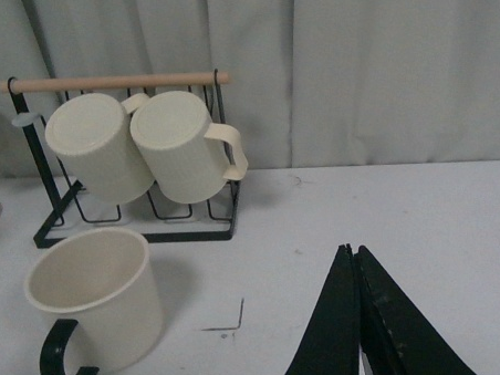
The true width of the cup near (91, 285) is 82 mm.
